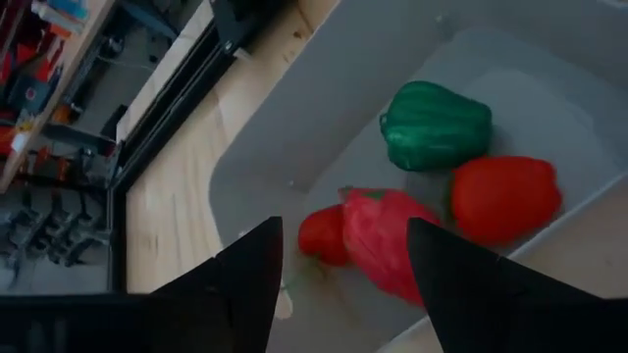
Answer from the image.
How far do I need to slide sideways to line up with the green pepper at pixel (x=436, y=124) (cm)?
right 5 cm
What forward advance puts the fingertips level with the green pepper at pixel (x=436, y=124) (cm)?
7 cm
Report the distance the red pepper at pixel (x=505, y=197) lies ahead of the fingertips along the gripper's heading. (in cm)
3 cm
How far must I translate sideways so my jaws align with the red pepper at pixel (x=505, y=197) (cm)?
right 7 cm
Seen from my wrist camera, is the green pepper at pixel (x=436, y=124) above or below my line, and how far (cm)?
up 3 cm
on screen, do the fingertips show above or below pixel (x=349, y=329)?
above
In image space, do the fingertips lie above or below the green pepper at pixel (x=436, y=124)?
below
